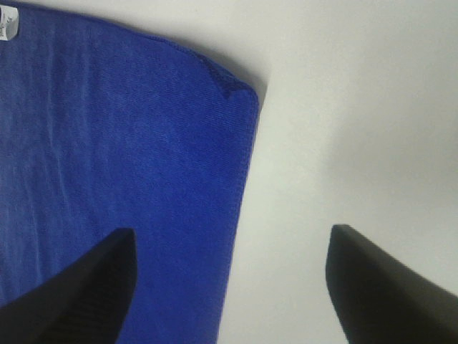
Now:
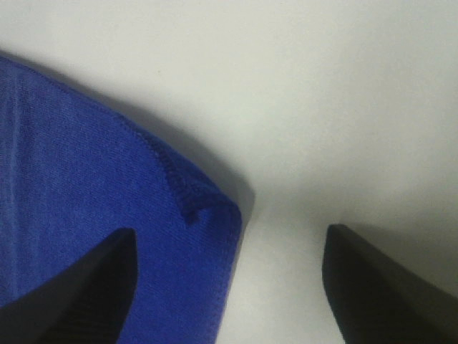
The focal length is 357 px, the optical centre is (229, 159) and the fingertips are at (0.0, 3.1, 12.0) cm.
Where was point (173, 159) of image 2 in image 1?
[212, 64]
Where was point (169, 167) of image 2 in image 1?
[210, 67]
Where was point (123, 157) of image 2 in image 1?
[172, 75]
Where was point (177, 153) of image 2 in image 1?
[214, 61]
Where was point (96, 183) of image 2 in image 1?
[153, 98]
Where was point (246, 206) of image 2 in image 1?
[261, 92]
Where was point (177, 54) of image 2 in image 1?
out of view
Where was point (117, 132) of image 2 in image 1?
[168, 57]
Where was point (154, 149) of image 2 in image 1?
[199, 57]
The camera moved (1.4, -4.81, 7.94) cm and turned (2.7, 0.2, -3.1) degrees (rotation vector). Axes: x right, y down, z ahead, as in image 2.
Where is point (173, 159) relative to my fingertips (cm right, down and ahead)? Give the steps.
In image 1: (212, 64)
Lens distortion: small
Corrected for the turn = (212, 64) rotated by (-2.7, -0.2, 3.1) degrees = (216, 81)
Parallax in y = 81 - 159 = -78 px
Pixels from centre = 81 - 159 = -78 px
Depth = (focal length × move down - pixels from centre × move ahead) / parallax = (357 × (-4.81) - (-78) × 7.94) / (-78) = (-1717.17 - (-619.32)) / (-78) = -1097.85 / (-78) = 14.1 cm
Right of the camera = (x - centre x) × depth / focal length = (173 - 229) × 14.1 / 357 = -2.2 cm
Down from the camera = (y - centre y) × depth / focal length = (159 - 159) × 14.1 / 357 = 0.0 cm
Offset = (right, down, depth) - fingertips = (-2.2, 0.0, 14.1) - (0.0, 3.1, 12.0) = (-2.2, -3.1, 2.1) cm
Between the fingers? no
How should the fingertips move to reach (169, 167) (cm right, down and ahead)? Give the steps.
In image 1: (210, 67)
Lens distortion: small
Corrected for the turn = (210, 67) rotated by (-2.7, -0.2, 3.1) degrees = (213, 84)
Parallax in y = 84 - 167 = -83 px
Pixels from centre = 84 - 159 = -75 px
Depth = (focal length × move down - pixels from centre × move ahead) / parallax = (357 × (-4.81) - (-75) × 7.94) / (-83) = (-1717.17 - (-595.5)) / (-83) = -1121.67 / (-83) = 13.5 cm
Right of the camera = (x - centre x) × depth / focal length = (169 - 229) × 13.5 / 357 = -2.3 cm
Down from the camera = (y - centre y) × depth / focal length = (167 - 159) × 13.5 / 357 = 0.3 cm
Offset = (right, down, depth) - fingertips = (-2.3, 0.3, 13.5) - (0.0, 3.1, 12.0) = (-2.3, -2.8, 1.5) cm
Between the fingers? no
